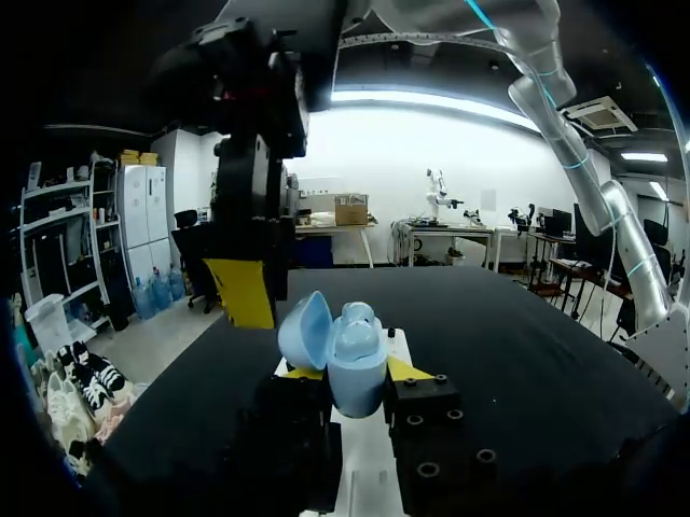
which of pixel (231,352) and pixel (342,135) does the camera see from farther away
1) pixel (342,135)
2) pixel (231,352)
1)
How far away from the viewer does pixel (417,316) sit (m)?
0.4 meters.
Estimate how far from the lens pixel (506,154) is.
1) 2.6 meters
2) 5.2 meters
1)
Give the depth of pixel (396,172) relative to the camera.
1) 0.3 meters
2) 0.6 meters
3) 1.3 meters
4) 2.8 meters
4)
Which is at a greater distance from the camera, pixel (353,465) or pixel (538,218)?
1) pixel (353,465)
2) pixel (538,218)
2)
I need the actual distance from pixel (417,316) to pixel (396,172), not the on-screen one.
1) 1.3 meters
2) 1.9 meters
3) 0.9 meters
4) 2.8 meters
4)
